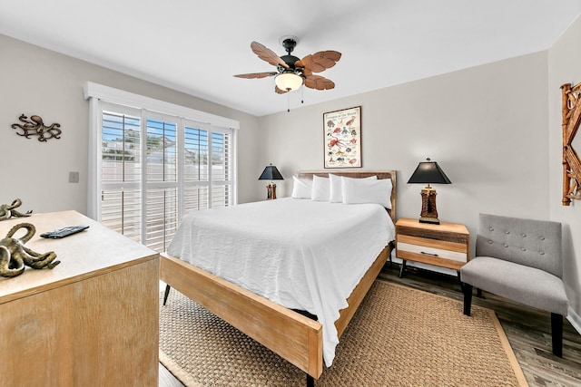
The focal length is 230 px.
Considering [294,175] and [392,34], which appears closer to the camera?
[392,34]

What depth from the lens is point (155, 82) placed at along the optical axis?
10.2 feet

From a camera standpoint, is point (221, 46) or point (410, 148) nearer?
point (221, 46)

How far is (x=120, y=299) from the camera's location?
0.72 metres

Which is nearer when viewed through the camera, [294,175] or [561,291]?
[561,291]

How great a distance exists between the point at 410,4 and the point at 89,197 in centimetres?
363

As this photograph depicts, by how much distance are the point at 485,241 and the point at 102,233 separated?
124 inches

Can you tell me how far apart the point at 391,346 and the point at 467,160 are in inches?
91.0

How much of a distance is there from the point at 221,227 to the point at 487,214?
273 cm

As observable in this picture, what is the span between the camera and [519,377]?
4.56 ft

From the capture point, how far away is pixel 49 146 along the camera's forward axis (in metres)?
2.32

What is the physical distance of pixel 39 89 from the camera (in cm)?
226

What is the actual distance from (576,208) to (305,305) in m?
2.43

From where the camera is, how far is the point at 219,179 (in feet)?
13.5

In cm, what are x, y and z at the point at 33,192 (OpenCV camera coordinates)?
(-255, -1, 223)

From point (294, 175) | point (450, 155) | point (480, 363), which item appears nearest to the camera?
point (480, 363)

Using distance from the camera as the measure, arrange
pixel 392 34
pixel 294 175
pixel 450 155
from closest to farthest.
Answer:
pixel 392 34, pixel 450 155, pixel 294 175

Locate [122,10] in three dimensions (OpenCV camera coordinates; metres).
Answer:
(-1.34, -1.46, 1.80)

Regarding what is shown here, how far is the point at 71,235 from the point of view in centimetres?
104

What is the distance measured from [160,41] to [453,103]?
3.35 meters

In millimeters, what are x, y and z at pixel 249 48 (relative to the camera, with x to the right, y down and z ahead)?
(-426, -1498, 2324)

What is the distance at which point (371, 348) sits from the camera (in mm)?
1644

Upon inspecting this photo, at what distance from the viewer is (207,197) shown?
12.8 feet
